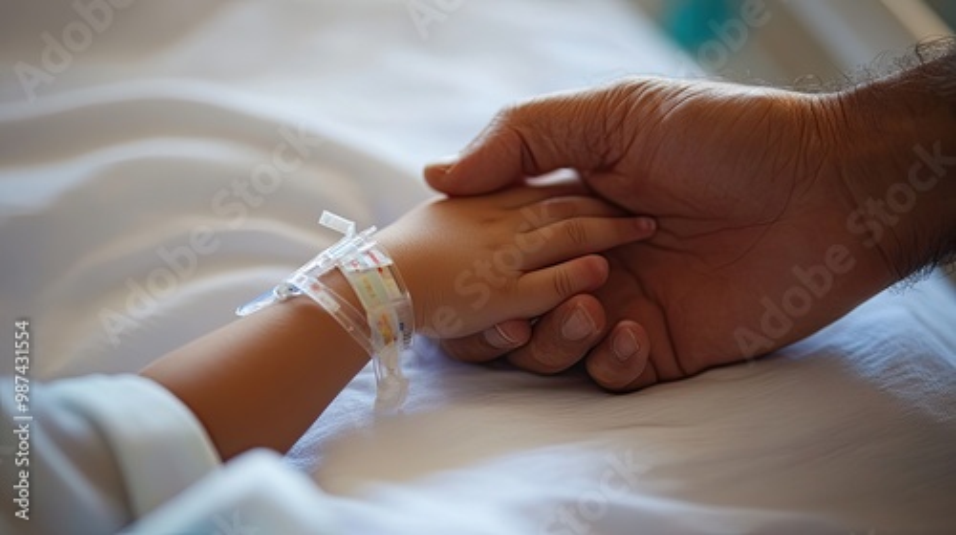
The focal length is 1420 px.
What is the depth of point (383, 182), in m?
0.858
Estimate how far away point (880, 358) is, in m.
0.781
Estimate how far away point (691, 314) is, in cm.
81.5
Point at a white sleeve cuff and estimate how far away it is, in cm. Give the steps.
Location: (144, 434)
Endpoints: (83, 379), (194, 482)
Span in the image = √((194 − 83)² + (482 − 379)²) = 151 px
Physical span ≈ 7.0 cm
Depth = focal length × physical span ÷ span in the image = 1420 × 7.0 ÷ 151 = 65.8 cm
